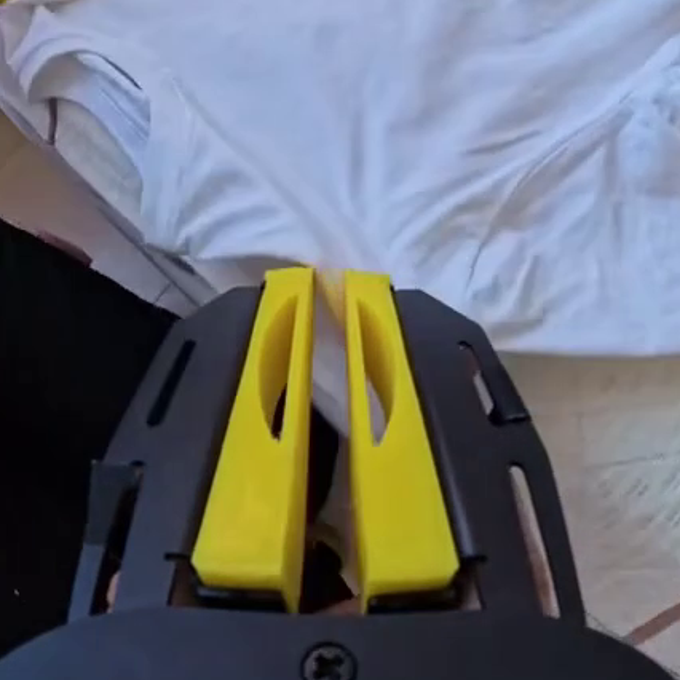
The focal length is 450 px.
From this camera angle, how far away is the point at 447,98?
0.743 ft

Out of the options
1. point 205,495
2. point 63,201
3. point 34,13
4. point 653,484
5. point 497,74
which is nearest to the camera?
point 205,495

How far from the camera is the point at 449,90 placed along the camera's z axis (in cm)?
22.8

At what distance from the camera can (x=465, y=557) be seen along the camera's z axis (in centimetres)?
6.2

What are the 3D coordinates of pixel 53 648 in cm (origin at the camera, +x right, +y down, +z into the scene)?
(-3.8, 4.1, 4.4)

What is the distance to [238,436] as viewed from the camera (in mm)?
78

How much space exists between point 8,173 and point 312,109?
1197mm

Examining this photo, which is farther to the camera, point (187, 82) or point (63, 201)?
point (63, 201)

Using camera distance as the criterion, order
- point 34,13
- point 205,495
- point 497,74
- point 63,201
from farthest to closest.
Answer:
point 63,201 > point 34,13 > point 497,74 > point 205,495

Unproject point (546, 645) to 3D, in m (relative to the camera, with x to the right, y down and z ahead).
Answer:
(0.026, 0.039, 0.046)

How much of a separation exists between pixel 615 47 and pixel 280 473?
33.9 centimetres

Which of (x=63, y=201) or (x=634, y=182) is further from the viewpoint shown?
(x=63, y=201)

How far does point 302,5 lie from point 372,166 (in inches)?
5.72

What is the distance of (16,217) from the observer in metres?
0.95

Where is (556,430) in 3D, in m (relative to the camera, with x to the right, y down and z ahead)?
(0.104, 0.043, 0.198)

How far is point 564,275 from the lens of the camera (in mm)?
198

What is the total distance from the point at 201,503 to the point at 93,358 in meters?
0.25

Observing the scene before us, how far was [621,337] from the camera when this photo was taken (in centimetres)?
18.5

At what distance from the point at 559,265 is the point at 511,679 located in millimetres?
193

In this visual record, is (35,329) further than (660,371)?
Yes

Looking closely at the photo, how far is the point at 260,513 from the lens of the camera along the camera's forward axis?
6.7 centimetres

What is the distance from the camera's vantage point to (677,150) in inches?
7.81

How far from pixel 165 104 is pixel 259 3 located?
0.331ft
